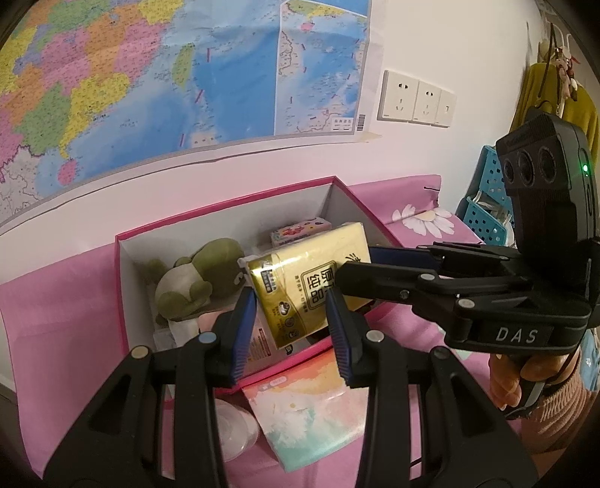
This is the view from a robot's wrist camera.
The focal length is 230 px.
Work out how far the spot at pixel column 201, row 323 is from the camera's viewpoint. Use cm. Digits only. 19.8
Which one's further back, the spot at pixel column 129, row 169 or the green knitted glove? not in the image
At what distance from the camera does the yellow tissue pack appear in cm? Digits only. 12.1
